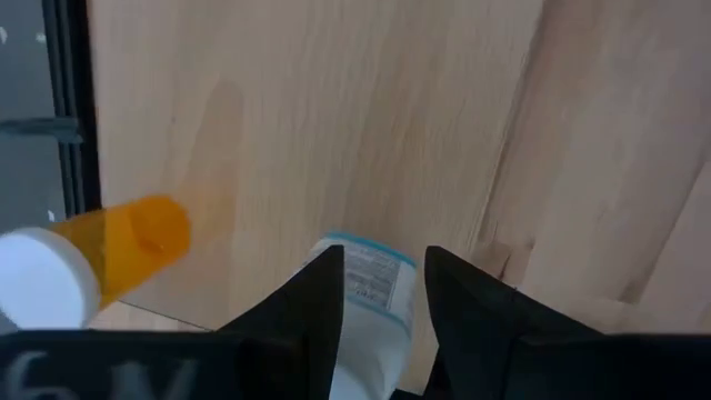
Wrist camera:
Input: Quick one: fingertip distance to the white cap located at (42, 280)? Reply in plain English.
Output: The Euclidean distance from the gripper fingertips to the white cap located at (42, 280) is 5.1 in.
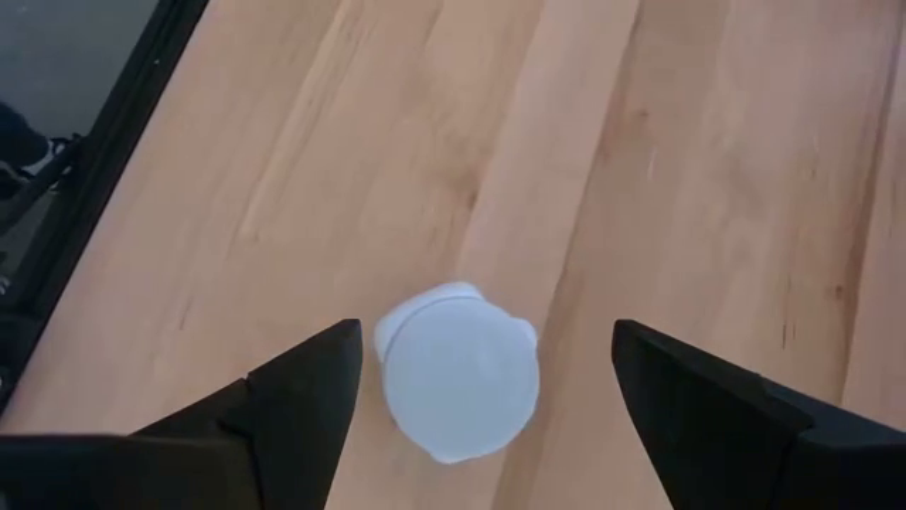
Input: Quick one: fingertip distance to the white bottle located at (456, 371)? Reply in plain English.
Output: The Euclidean distance from the gripper fingertips to the white bottle located at (456, 371) is 0.5 in.
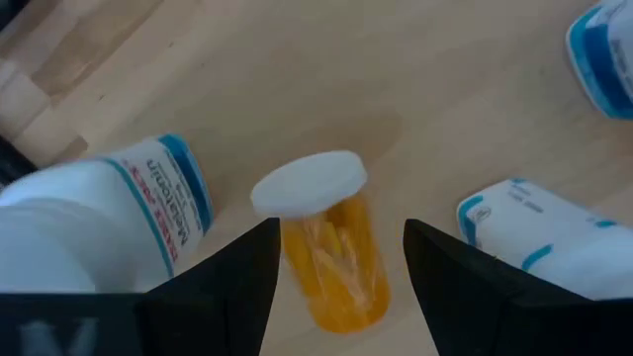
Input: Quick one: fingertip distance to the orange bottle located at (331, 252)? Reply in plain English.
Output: The Euclidean distance from the gripper fingertips to the orange bottle located at (331, 252) is 0.5 in.
